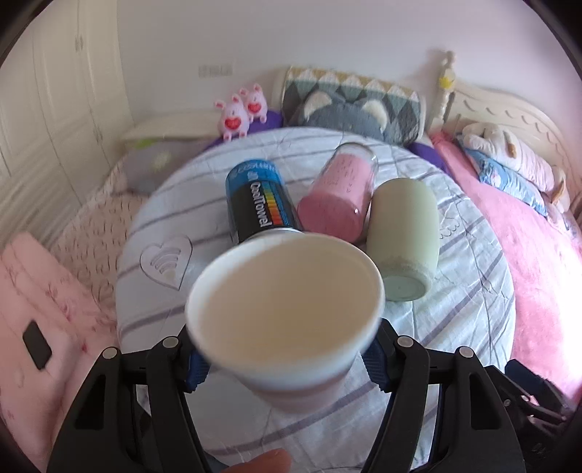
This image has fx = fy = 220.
how far away is pixel (266, 189) from the camera in this shot
I need it in mm.

about 192 millimeters

how far away is pixel (299, 54) from the camera in this shot
I need it in mm.

about 887 millimeters

how far away is pixel (144, 398) from the camera in this shot
I need it in mm.

about 111 millimeters

how far away is pixel (236, 267) from the camera in this shot
I need it in mm.

about 87 millimeters

